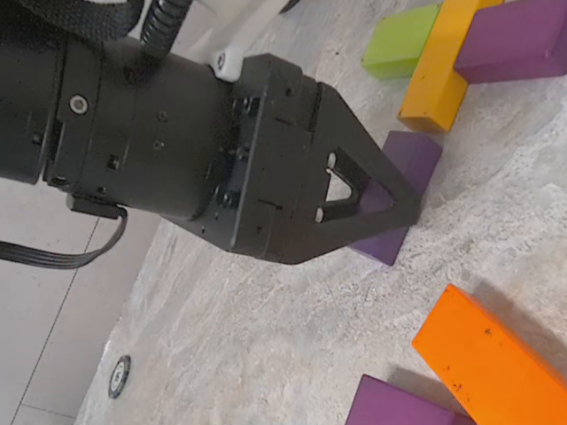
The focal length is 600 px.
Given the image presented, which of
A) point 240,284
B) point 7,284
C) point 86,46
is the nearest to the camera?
point 86,46

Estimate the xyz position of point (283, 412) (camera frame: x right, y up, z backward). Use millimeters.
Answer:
(1, -106, -329)

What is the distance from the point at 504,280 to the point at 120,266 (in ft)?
1.950

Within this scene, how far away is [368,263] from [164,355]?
0.267 meters

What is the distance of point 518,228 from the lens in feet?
0.764

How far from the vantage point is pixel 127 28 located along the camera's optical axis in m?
0.225

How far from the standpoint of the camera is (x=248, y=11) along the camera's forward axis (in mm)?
270

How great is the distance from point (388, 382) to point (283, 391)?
110 mm

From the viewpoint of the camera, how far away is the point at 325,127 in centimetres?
24.8

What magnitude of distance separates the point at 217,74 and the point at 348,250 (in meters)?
0.125

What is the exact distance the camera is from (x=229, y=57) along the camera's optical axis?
0.258 metres

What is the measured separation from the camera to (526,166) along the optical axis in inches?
9.60

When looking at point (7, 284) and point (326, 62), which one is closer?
point (326, 62)

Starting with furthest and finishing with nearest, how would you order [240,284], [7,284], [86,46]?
1. [7,284]
2. [240,284]
3. [86,46]

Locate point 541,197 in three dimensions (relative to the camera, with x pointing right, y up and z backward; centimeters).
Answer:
(10.4, 0.5, -22.9)

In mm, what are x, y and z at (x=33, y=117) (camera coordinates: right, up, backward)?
(-82, 28, -225)

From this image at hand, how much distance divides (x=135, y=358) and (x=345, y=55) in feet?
1.071

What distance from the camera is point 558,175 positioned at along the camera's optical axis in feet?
0.742

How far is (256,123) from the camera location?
233 millimetres

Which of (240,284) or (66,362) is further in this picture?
(66,362)

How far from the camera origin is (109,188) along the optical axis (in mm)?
242

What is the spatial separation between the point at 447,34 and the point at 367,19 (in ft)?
0.460
